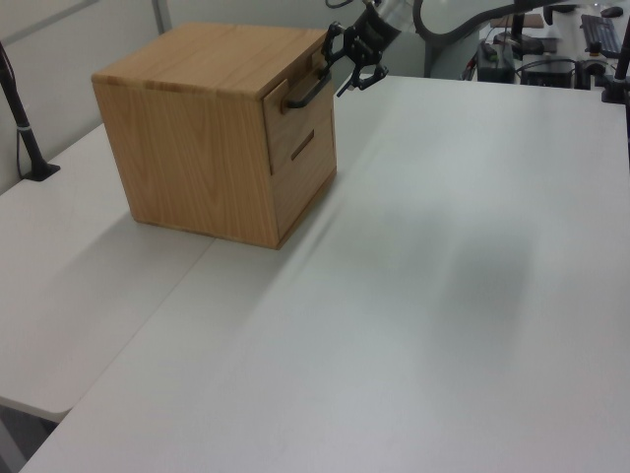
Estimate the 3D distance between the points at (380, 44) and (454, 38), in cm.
18.6
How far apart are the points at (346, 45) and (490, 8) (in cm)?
30.6
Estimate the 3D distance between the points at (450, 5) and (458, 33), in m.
0.045
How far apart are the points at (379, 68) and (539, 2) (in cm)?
33.3
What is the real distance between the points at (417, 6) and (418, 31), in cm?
3.8
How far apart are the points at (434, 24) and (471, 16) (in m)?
0.053
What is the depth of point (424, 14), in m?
0.905
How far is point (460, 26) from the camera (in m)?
0.897
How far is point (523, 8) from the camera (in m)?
0.862
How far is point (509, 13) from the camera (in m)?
0.871
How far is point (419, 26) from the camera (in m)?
0.924
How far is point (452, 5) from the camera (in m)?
0.884
